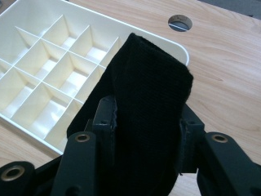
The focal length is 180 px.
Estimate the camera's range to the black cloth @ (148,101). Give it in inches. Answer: 3.0 inches
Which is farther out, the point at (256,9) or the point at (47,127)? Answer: The point at (256,9)
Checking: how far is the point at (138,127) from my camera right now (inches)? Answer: 3.1 inches
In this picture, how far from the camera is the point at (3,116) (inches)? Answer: 7.8 inches
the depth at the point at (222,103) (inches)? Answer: 11.6 inches
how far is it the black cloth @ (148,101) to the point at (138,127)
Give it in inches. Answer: 0.5 inches
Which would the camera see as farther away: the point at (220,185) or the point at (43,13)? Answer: The point at (43,13)
